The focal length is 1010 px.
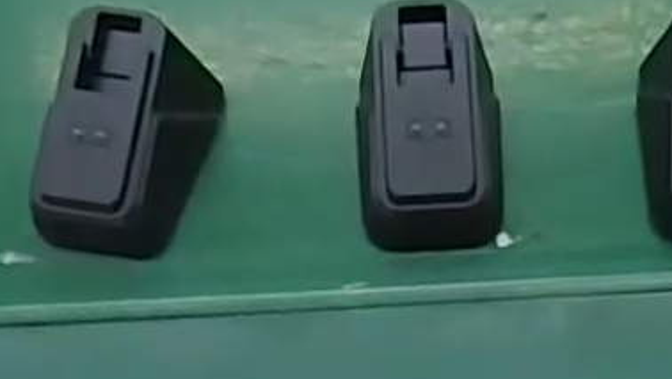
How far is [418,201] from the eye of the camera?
289 millimetres

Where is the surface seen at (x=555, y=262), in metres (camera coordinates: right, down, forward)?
(0.065, 0.022, 0.296)

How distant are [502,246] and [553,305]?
32 mm

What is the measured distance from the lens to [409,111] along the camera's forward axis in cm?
29.1

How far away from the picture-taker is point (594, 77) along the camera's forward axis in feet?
1.09

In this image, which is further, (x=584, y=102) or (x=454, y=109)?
(x=584, y=102)

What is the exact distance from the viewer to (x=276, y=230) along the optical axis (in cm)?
31.5

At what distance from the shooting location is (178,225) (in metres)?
0.32

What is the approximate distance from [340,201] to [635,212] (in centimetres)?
9.1

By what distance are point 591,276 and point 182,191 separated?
0.417ft

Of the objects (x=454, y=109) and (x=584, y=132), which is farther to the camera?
(x=584, y=132)

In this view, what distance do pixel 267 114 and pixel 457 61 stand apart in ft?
0.24

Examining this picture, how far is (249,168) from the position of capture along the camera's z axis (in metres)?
0.33

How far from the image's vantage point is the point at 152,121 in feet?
0.99

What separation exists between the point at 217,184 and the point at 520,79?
10.5 cm

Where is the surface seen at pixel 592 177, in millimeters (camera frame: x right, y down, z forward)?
(81, -4, 312)

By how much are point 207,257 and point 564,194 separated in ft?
0.37

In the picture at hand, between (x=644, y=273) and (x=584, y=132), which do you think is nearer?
(x=644, y=273)

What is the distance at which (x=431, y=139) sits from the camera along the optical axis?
0.952ft

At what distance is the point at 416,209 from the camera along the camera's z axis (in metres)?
0.29

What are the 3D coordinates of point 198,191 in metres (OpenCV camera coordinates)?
(-0.044, 0.001, 0.328)
